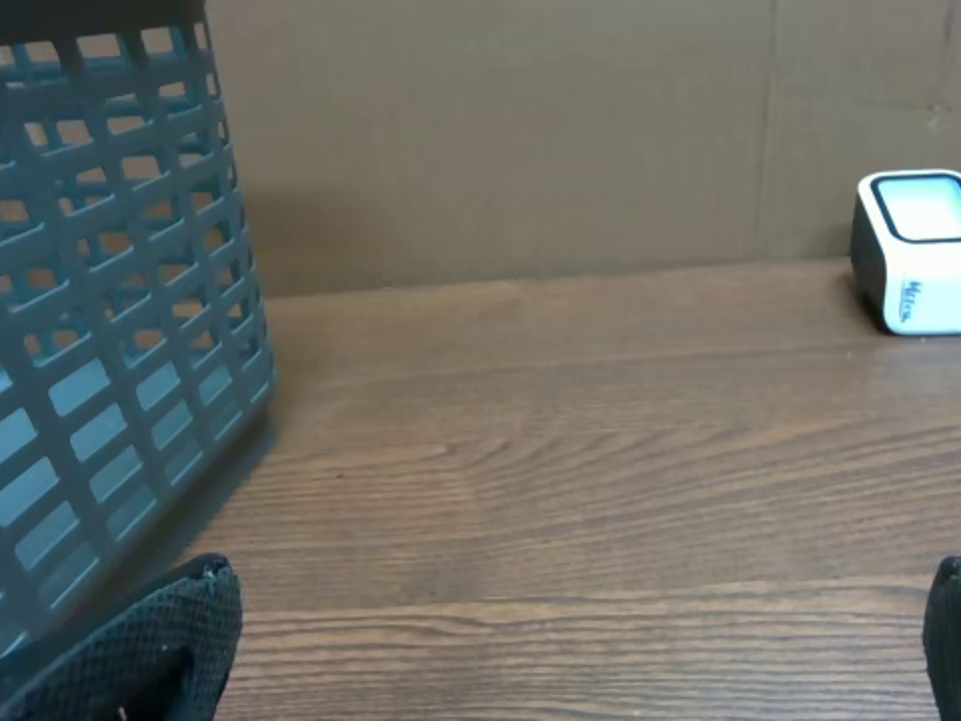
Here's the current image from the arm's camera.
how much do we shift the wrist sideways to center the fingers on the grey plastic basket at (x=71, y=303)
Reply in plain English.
The sideways correction needed to align the end effector with the grey plastic basket at (x=71, y=303) is 19.2 centimeters left.
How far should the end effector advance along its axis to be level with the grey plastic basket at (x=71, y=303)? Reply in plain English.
The forward distance from the fingertips along the approach axis to the grey plastic basket at (x=71, y=303) is 15.9 centimeters.
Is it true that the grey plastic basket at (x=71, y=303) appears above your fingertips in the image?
Yes.
